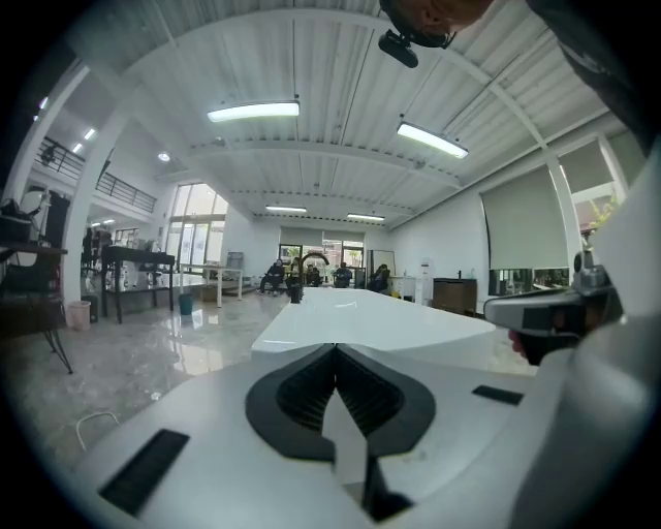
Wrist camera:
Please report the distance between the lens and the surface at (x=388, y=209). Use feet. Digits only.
15.5
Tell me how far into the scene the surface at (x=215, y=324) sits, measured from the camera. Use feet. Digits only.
5.8
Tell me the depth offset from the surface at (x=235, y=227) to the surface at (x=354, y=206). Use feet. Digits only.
-2.3
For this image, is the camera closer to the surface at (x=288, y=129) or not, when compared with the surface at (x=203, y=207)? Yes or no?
Yes.
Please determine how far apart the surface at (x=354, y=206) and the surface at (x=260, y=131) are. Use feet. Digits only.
10.7
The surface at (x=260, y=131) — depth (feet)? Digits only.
6.8
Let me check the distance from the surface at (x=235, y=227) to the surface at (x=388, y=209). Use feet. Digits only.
18.3
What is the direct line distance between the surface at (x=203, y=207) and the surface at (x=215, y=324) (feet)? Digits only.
21.7
